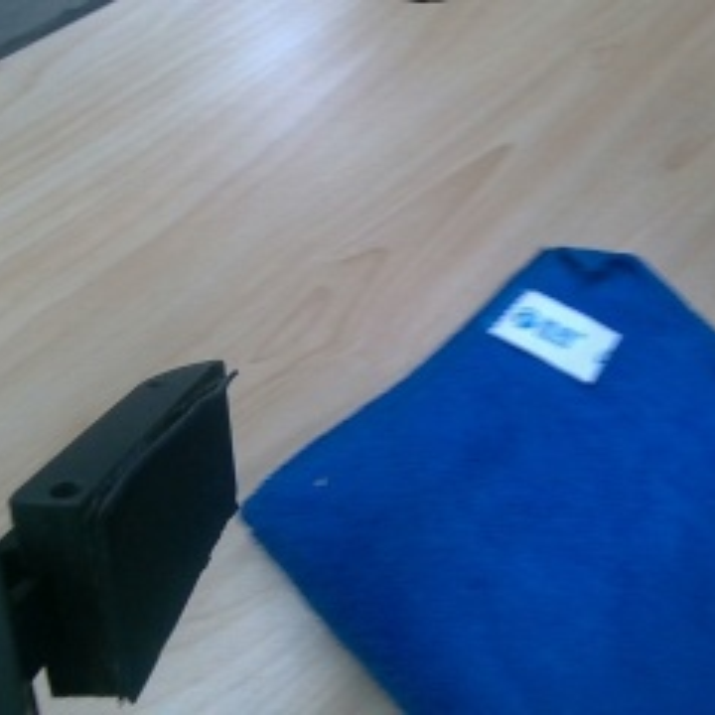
The length of the white tag at <540, 323> is about 3.4 cm.
A straight line from the blue cloth at <519, 540> to the white tag at <540, 323> would be 7.0 cm long.
As for the white tag at <540, 323> and the blue cloth at <519, 540>, the farther away is the white tag.
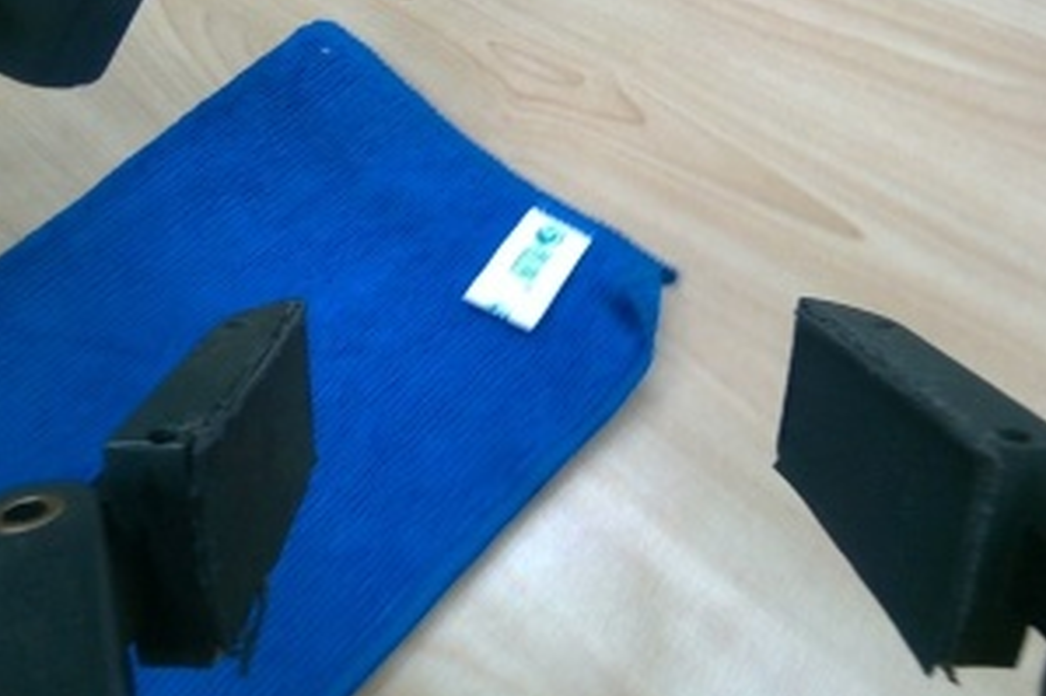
A straight line from the blue cloth at <313, 194> to the white tag at <519, 281> would be 7.0 cm long.
